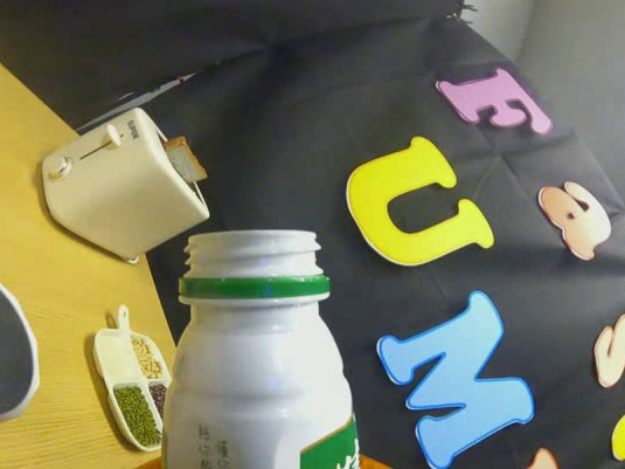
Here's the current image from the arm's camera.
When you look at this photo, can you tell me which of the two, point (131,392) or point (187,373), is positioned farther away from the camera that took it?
point (131,392)

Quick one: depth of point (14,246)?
approx. 31.0 cm

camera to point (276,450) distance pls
approx. 7.4 cm

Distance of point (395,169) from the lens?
approx. 85.5 cm

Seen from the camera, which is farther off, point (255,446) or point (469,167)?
point (469,167)

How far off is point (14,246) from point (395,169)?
approx. 75.4 cm

